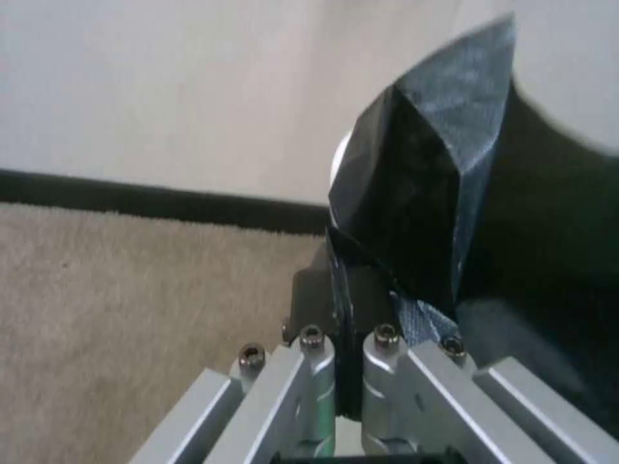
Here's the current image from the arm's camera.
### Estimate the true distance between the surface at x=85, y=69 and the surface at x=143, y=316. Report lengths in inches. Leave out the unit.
11.3

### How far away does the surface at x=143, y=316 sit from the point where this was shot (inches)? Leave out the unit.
18.6

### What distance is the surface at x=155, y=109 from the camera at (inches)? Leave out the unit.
19.4

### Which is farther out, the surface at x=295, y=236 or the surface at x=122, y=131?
surface at x=295, y=236

